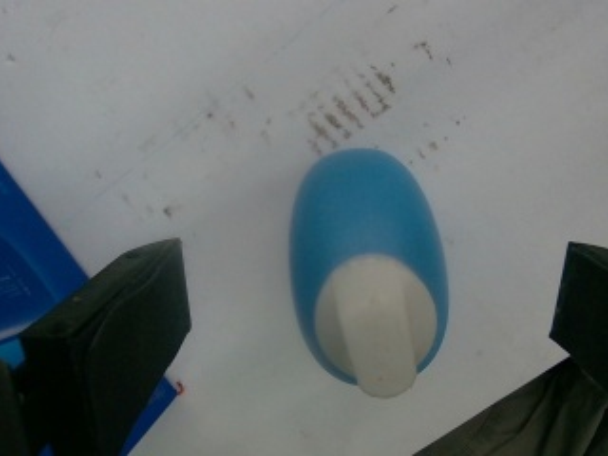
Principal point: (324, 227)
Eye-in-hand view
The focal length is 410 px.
Question: Determine the vector, in centimeters, from the camera's origin to the blue bottle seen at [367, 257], with components along x right, y down, z forward.
Answer: [1.2, 0.9, 11.7]

